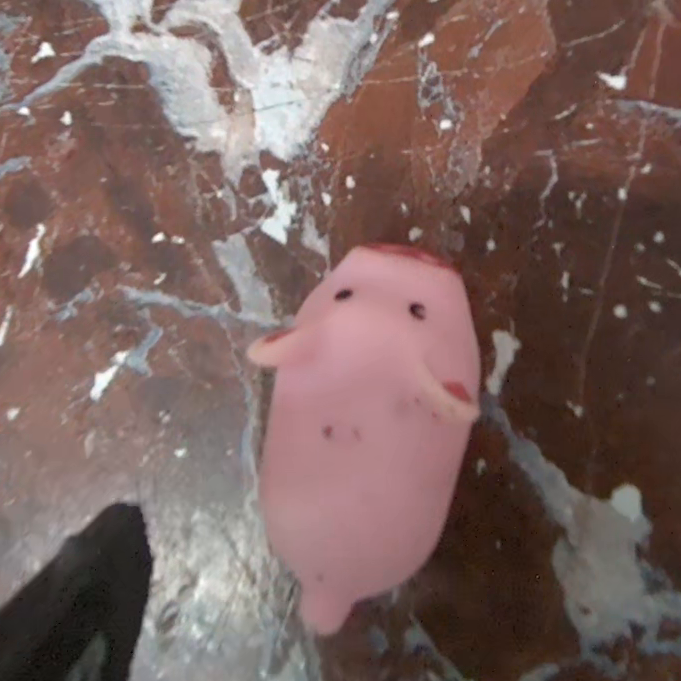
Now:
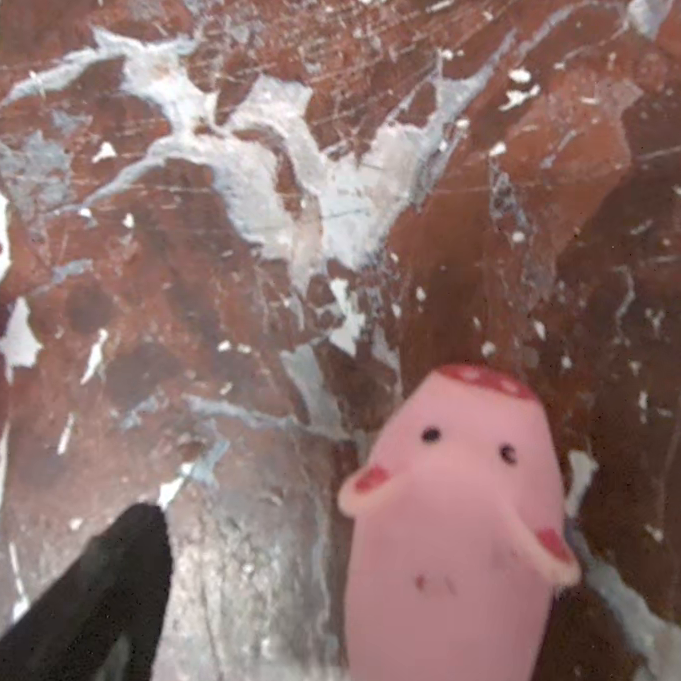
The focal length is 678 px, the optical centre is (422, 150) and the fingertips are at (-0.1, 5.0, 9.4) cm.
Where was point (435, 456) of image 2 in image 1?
[346, 312]
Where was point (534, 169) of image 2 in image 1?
[461, 58]
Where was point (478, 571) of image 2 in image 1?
[384, 419]
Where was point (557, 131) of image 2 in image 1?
[484, 21]
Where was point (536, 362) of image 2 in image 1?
[462, 245]
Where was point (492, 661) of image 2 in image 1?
[399, 506]
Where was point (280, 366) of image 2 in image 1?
[213, 255]
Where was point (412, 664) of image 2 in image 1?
[320, 512]
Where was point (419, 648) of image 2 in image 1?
[327, 496]
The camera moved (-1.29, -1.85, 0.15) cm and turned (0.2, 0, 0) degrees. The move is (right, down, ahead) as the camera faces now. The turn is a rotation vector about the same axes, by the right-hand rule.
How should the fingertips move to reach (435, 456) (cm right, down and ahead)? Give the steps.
Match in image 1: (346, 312)
Lens distortion: small
Corrected for the turn = (346, 312) rotated by (-0.2, 0, 0) degrees = (346, 315)
Shift in y = 315 - 456 = -141 px
Pixels from centre = 315 - 150 = 165 px
Depth = (focal length × move down - pixels from centre × move ahead) / shift = (678 × (-1.85) - 165 × 0.15) / (-141) = (-1254.3 - 24.75) / (-141) = -1279.05 / (-141) = 9.1 cm
Right of the camera ≈ 0.2 cm
Down from the camera ≈ 3.8 cm
From the fingertips = (right, down, depth) - fingertips = (0.2, 3.8, 9.1) - (-0.1, 5.0, 9.4) = (0.3, -1.2, -0.3) cm
Would closing now pinch that exact spot? maybe
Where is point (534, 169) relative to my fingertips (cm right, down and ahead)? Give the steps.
Match in image 1: (461, 58)
Lens distortion: small
Corrected for the turn = (461, 58) rotated by (-0.2, 0, 0) degrees = (461, 60)
Shift in y = 60 - 169 = -109 px
Pixels from centre = 60 - 150 = -90 px
Depth = (focal length × move down - pixels from centre × move ahead) / shift = (678 × (-1.85) - (-90) × 0.15) / (-109) = (-1254.3 - (-13.5)) / (-109) = -1240.8 / (-109) = 11.4 cm
Right of the camera = (x - centre x) × depth / focal length = (534 - 422) × 11.4 / 678 = 1.9 cm
Down from the camera = (y - centre y) × depth / focal length = (169 - 150) × 11.4 / 678 = 0.3 cm
From the fingertips = (right, down, depth) - fingertips = (1.9, 0.3, 11.4) - (-0.1, 5.0, 9.4) = (2.0, -4.7, 2.0) cm
Would closing now pinch that exact spot? no
